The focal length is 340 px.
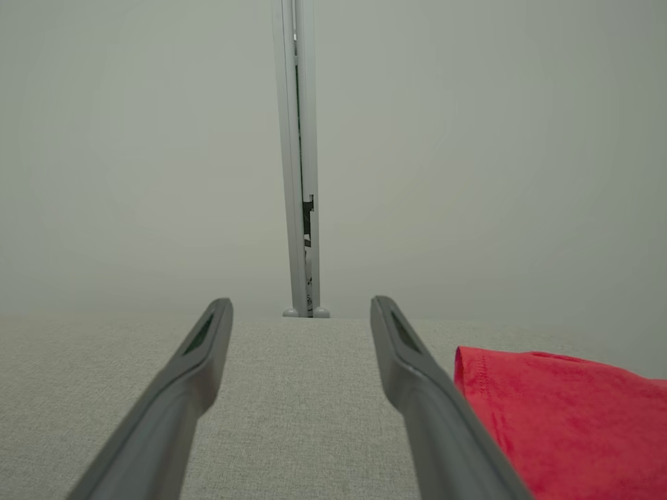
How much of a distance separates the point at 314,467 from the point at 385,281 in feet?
1.705

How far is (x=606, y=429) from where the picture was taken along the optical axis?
0.762 feet

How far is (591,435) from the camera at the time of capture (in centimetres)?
22.8

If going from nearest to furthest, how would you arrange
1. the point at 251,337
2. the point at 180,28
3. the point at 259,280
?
the point at 251,337
the point at 180,28
the point at 259,280

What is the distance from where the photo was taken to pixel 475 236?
2.317ft

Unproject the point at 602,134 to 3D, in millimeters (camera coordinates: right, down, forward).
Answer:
(462, -200, 628)

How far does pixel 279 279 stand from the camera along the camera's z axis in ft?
2.414

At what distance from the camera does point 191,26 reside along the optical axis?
0.575 metres

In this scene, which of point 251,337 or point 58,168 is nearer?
point 251,337

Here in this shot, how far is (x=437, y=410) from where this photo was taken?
0.075m

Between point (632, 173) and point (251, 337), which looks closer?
point (251, 337)

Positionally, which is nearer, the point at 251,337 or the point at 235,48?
the point at 251,337

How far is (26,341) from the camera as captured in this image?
0.412 meters

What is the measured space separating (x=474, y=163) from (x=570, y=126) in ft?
0.543

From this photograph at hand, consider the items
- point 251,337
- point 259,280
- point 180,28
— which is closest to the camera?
point 251,337

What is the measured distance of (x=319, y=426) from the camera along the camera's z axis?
0.280 m

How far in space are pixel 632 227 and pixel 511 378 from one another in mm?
619

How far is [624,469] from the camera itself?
8.31 inches

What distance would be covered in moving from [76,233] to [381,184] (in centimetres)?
67.2

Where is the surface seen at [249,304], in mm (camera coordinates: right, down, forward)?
(-189, 124, 753)

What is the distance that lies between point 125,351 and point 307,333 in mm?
221

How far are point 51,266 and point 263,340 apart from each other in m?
0.663

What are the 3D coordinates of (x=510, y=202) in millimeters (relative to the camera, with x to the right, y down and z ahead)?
(331, -90, 682)
